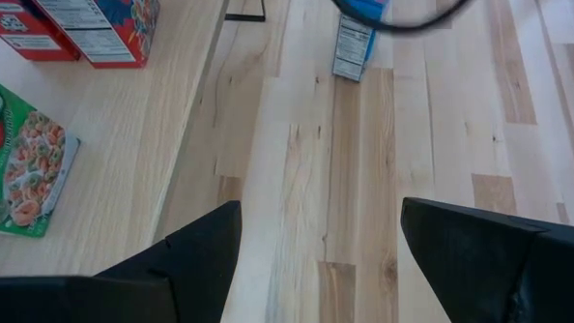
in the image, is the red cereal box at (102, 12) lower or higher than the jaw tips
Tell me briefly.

In the image, the red cereal box at (102, 12) appears higher than the jaw tips.

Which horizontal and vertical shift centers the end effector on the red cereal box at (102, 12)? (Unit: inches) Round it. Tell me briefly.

Correction is 5 in left and 3 in up.

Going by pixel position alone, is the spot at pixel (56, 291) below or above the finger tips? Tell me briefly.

The spot at pixel (56, 291) appears below the finger tips in the 2D image.

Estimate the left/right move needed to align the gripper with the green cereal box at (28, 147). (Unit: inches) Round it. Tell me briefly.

7 in left, more or less.

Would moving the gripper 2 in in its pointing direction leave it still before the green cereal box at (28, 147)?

yes

